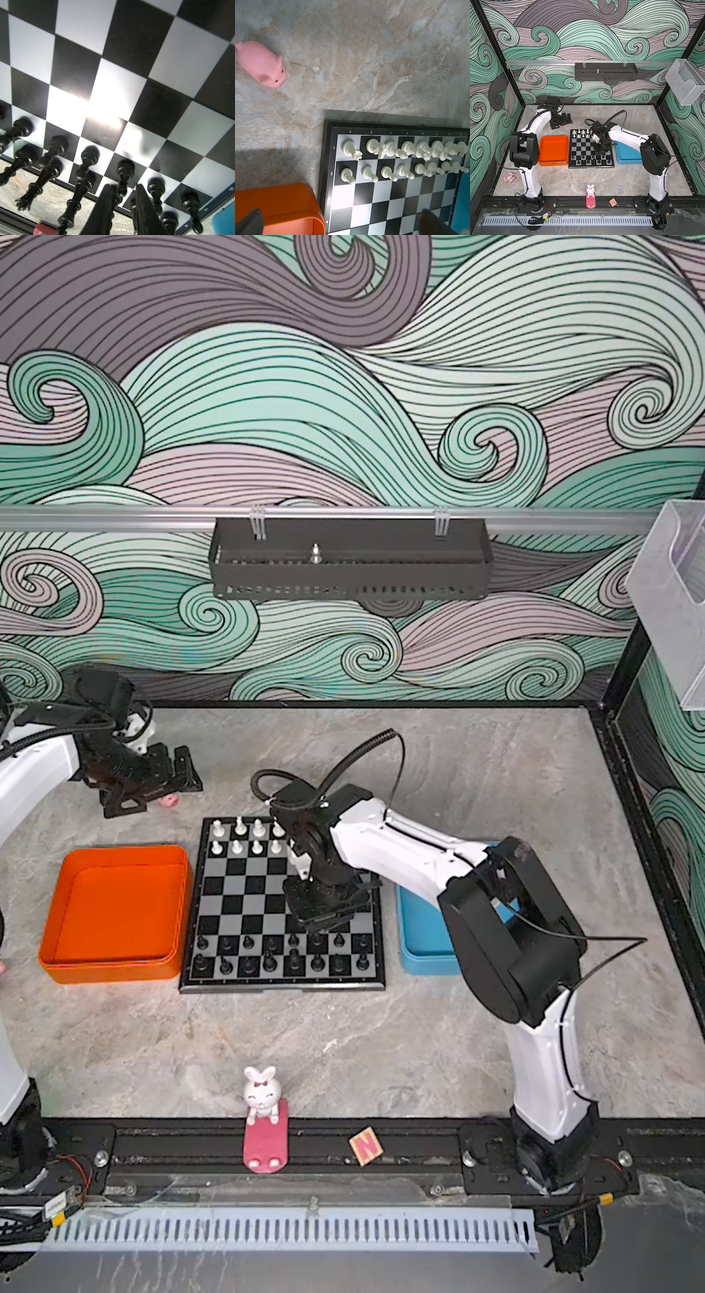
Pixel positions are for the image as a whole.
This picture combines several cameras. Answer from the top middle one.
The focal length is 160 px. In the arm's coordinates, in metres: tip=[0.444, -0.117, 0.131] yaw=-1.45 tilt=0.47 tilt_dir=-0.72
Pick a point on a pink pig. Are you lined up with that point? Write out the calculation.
Pink pig: at (261, 63)
Going straight down, the gripper lands at: (304, 151)
Error right in the picture ≈ -0.040 m
Error up in the picture ≈ 0.093 m
Picture right, in the arm's axes = (cos(yaw), sin(yaw)) = (cos(-1.45), sin(-1.45)) = (0.121, -0.993)
Picture up, in the arm's axes = (-sin(yaw), cos(yaw)) = (0.993, 0.121)
Move = error right × picture right + error up × picture up = -0.040 × (0.121, -0.993) + 0.093 × (0.993, 0.121) = (0.088, 0.051) m
Target = tip + move = (0.444, -0.117) + (0.088, 0.051) = (0.532, -0.066) m
Length of the move = √(0.088² + 0.051²) = 0.102 m
Lined up (within 0.02 m)? 0.102 ≥ 0.02, so no
